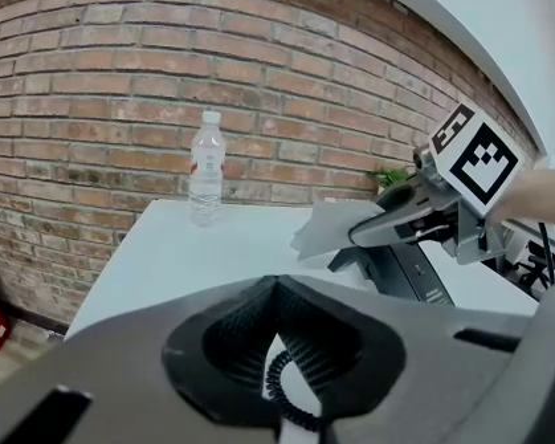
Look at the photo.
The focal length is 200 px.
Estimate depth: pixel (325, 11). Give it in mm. approx. 334 millimeters
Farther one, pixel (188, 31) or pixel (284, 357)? pixel (188, 31)
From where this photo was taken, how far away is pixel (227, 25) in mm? approx. 311 millimeters
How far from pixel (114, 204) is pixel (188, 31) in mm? approx. 478 millimeters
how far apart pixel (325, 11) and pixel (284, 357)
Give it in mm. approx. 702 millimeters
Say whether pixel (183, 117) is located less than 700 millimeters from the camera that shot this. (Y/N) Y
